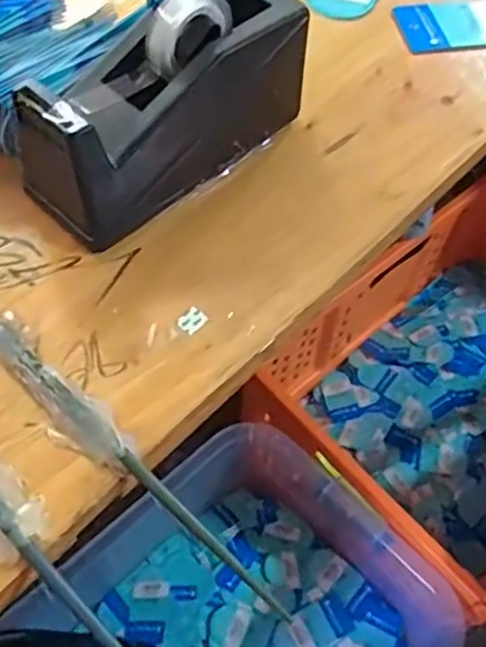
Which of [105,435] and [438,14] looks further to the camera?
[438,14]

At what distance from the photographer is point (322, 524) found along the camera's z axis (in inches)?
31.28

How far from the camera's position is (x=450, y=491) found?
0.938 meters

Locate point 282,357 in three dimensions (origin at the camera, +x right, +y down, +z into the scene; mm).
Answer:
(53, 45, 853)

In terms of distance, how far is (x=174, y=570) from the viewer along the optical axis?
78.4 centimetres

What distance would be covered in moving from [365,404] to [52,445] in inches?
31.33

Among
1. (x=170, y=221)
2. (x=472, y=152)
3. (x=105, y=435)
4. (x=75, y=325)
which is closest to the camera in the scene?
(x=105, y=435)

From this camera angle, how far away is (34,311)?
298 millimetres

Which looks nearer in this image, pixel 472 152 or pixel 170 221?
pixel 170 221

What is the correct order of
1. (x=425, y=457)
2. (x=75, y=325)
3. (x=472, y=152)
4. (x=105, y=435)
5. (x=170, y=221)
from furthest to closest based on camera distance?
(x=425, y=457), (x=472, y=152), (x=170, y=221), (x=75, y=325), (x=105, y=435)

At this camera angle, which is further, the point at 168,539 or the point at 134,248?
the point at 168,539

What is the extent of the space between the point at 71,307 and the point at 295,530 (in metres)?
0.591

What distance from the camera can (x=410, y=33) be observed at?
423mm

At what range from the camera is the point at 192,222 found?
0.332 meters

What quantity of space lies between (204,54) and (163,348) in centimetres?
13.7

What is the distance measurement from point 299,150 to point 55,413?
7.73 inches

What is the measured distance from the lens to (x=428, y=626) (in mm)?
736

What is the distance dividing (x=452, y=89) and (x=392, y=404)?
2.188 feet

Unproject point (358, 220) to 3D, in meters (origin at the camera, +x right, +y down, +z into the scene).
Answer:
(0.060, -0.054, 0.337)

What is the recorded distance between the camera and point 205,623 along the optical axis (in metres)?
0.740

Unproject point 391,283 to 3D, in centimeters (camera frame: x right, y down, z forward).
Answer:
(22.5, -6.1, 97.5)

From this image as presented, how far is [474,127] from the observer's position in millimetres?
381

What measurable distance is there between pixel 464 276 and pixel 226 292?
92.7 cm
